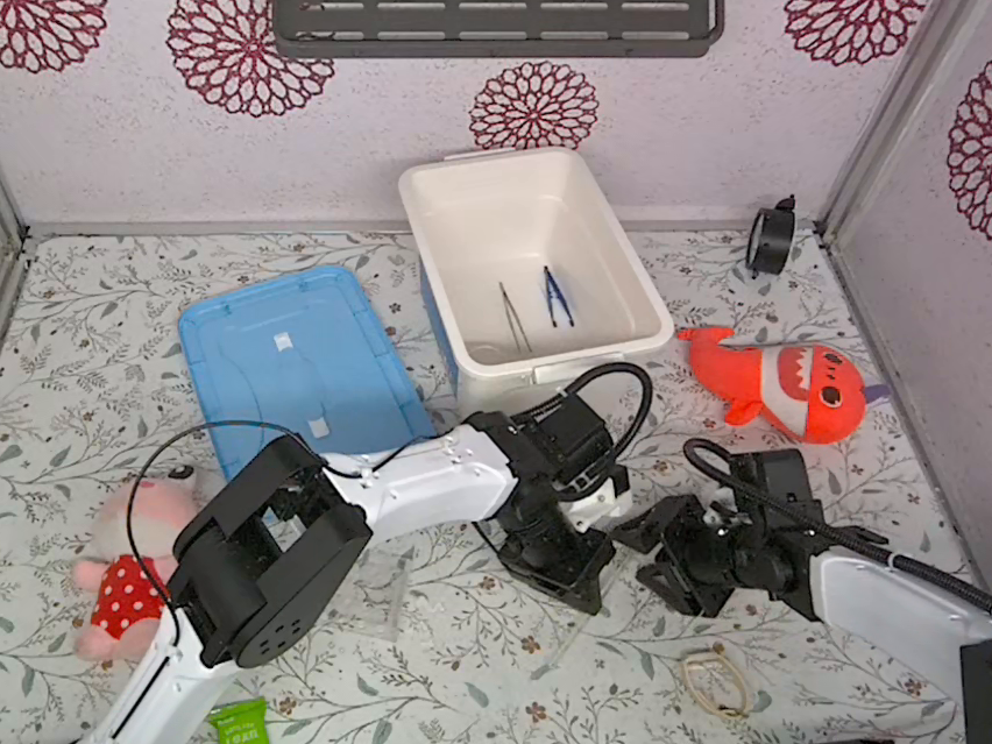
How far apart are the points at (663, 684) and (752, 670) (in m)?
0.09
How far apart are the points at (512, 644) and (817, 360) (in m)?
0.48
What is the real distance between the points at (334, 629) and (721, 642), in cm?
38.8
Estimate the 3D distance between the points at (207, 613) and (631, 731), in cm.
47.7
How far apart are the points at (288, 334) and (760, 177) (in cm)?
70.5
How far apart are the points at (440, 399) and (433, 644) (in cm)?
29.5
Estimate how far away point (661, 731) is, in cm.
82.0
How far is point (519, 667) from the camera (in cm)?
85.6
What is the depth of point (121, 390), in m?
1.07
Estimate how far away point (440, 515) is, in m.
0.65
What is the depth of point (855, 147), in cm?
118.2
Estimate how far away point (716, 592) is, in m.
0.83
